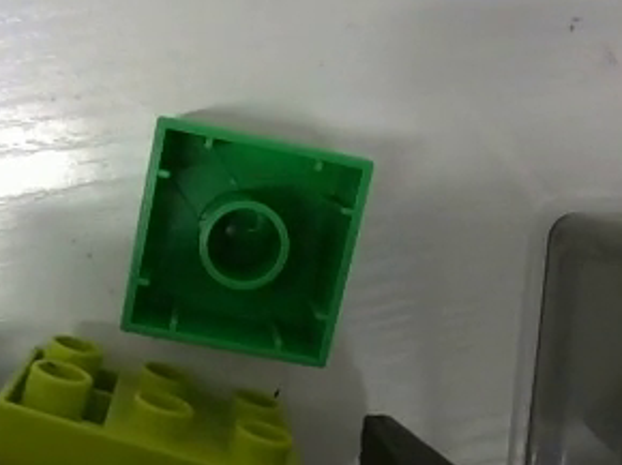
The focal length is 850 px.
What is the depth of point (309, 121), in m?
0.14
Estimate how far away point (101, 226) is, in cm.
14.4
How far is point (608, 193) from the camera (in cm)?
14.6
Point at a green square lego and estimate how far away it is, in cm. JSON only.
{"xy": [252, 219], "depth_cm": 12.8}
